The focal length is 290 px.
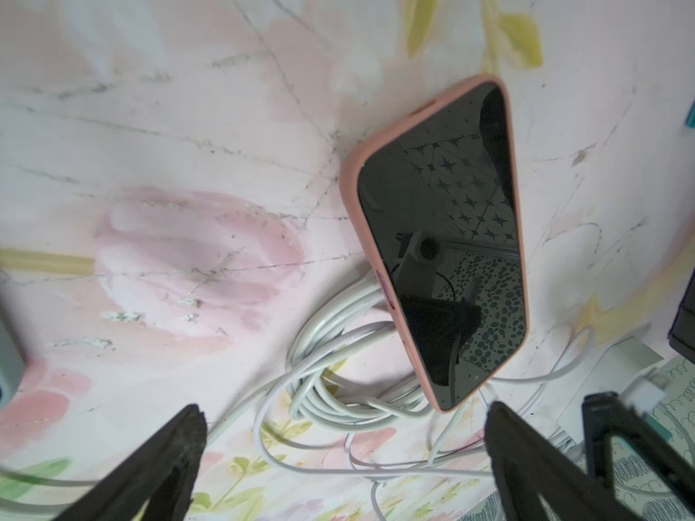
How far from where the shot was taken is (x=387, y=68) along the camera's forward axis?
100 millimetres

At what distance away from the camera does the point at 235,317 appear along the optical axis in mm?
131

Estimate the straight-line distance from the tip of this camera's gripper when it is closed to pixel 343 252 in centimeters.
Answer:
6.4

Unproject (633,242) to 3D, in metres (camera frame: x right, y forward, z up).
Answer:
(0.221, 0.228, 0.013)

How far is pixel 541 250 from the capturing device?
0.189 m

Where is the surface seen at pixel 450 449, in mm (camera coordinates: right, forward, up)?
(111, 322, -192)

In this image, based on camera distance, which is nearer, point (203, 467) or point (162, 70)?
point (162, 70)

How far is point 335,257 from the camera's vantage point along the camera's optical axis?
13.4 centimetres

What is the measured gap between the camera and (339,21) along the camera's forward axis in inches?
3.45

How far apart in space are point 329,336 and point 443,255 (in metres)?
0.064

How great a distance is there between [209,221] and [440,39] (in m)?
0.102

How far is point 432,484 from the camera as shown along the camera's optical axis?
0.369 meters

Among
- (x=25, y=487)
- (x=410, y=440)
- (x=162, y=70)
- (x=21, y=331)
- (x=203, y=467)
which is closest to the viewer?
(x=162, y=70)

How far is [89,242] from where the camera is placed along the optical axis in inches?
3.71

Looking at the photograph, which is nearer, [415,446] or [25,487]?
[25,487]

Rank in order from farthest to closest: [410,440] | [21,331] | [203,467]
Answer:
[410,440]
[203,467]
[21,331]

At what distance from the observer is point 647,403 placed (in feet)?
0.460

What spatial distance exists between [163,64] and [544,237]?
0.676 feet

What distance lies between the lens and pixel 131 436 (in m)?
0.146

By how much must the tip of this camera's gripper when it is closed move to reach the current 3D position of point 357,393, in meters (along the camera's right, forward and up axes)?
(0.007, 0.102, -0.035)

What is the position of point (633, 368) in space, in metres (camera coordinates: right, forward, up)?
(0.310, 0.323, -0.110)

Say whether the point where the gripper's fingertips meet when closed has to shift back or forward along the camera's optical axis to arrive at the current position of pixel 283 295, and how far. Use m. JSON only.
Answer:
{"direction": "forward", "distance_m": 0.038}

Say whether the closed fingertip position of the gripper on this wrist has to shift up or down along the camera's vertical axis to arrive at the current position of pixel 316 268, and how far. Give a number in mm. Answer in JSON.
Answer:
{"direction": "up", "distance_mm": 45}

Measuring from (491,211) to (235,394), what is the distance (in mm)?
153

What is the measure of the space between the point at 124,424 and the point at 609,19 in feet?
0.896

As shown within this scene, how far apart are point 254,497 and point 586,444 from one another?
22.0cm

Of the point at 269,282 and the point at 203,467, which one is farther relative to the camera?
the point at 203,467
